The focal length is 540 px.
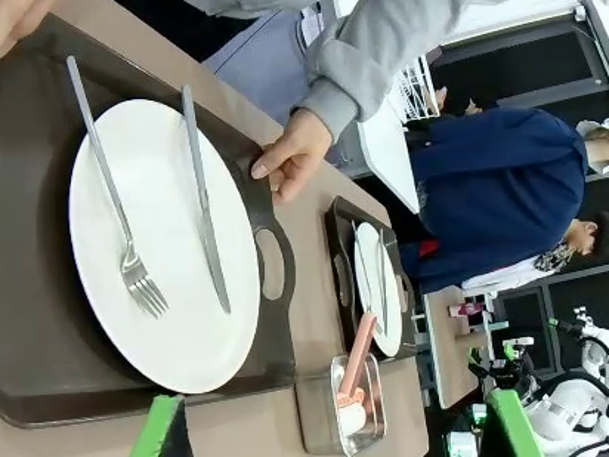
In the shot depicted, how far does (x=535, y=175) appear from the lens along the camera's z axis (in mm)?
1854

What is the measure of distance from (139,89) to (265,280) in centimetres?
25.9

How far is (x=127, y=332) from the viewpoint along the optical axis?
37.1 cm

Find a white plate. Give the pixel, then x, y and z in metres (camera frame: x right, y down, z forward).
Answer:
[172,317], at (-0.112, 0.073, 0.437)

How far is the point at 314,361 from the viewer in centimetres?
70.3

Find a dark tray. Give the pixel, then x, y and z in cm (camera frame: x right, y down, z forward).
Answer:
(14, 280), at (-18.6, 3.1, 30.9)

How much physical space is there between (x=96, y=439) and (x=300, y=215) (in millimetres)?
497

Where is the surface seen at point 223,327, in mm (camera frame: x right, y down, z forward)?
(-77, 93, 500)

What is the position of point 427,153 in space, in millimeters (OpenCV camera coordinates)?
(477, -296, 2036)

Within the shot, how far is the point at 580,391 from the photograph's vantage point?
109.9 centimetres

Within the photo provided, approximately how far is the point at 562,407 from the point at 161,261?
1.06m

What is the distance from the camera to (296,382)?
62.3 cm

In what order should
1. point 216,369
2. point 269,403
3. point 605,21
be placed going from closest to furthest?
point 216,369 < point 269,403 < point 605,21

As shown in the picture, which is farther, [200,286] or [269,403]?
[269,403]

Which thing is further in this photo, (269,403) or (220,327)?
(269,403)

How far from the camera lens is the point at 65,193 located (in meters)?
0.37

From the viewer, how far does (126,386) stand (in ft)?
1.23

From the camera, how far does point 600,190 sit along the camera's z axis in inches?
172.35

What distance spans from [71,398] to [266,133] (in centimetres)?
49.7
